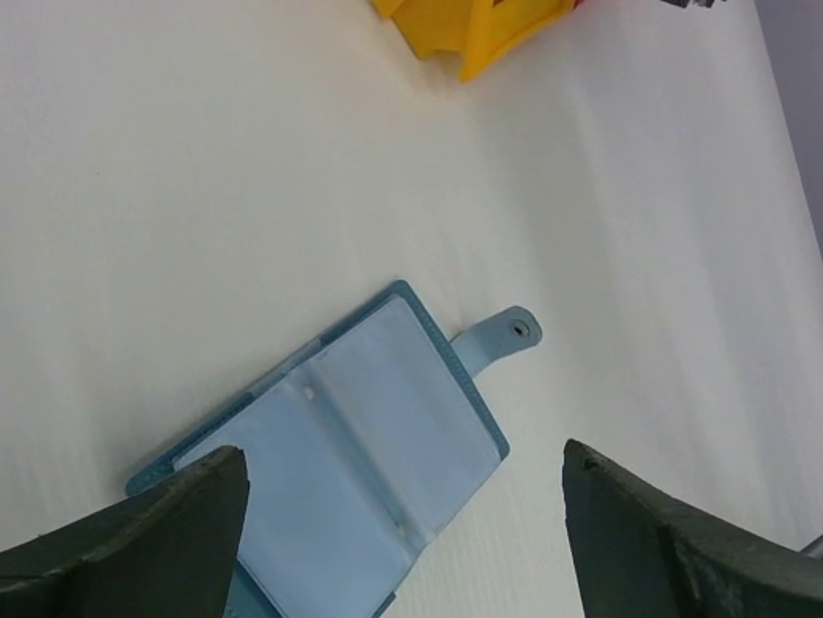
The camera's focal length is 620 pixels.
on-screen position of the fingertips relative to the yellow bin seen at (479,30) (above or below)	below
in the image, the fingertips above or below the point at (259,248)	below
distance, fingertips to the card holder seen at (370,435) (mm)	111
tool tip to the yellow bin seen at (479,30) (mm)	241
